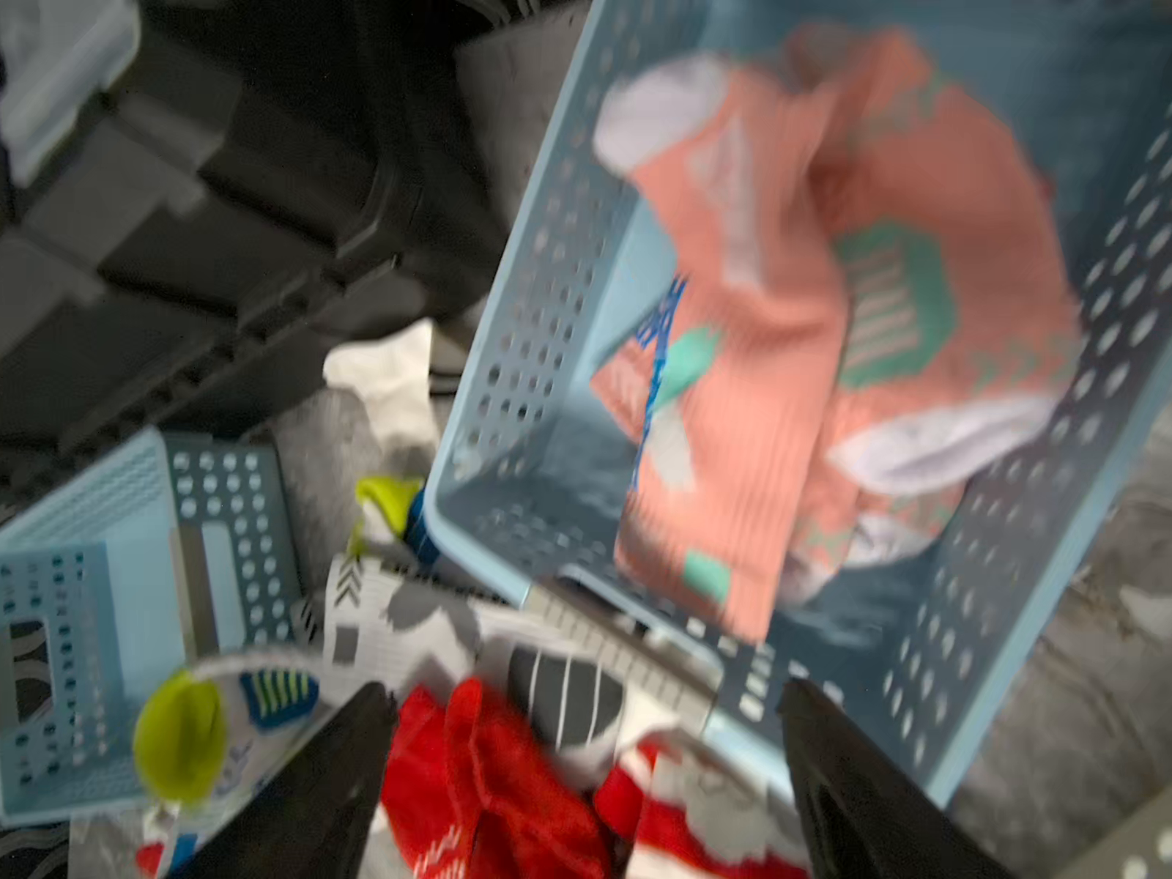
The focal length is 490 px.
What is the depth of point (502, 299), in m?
0.212
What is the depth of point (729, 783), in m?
0.224
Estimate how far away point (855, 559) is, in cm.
20.2
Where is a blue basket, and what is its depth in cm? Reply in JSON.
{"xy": [1156, 105], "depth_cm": 18.3}
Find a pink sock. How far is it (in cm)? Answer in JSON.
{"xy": [751, 346], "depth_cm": 18.8}
